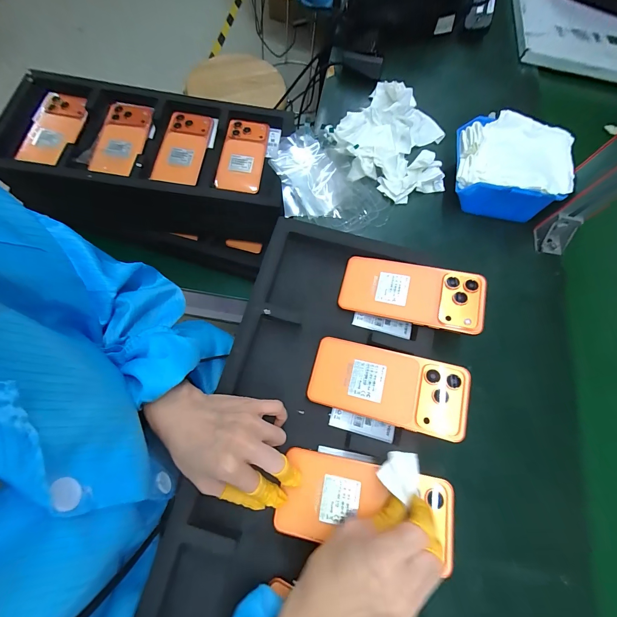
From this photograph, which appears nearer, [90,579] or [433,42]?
[90,579]

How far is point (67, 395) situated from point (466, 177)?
0.487 metres

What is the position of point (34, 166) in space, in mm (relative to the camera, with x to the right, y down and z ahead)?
(-418, -217, 455)

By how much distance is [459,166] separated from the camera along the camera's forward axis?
1.362ft

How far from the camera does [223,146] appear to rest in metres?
0.533

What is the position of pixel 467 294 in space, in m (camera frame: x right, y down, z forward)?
(0.185, -0.016, 0.346)

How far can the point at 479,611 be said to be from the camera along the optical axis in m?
0.283

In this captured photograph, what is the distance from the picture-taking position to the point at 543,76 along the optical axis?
54.3cm

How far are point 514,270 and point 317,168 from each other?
316mm

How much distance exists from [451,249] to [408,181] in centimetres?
12.1

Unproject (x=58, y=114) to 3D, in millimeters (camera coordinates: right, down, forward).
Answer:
(-427, -332, 509)

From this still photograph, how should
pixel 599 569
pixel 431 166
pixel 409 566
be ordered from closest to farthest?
pixel 409 566
pixel 431 166
pixel 599 569

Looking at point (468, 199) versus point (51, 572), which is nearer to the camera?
point (51, 572)

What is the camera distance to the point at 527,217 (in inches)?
16.74

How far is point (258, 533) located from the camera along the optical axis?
303mm

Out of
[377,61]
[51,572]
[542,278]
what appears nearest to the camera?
[51,572]

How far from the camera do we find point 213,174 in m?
0.523

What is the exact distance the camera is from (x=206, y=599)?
0.283 meters

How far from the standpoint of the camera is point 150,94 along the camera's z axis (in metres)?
0.526

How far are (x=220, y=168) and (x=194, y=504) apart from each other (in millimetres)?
491

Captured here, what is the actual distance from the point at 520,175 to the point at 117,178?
585mm

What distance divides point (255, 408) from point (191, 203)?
0.365 meters

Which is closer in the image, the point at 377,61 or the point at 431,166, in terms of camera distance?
the point at 431,166
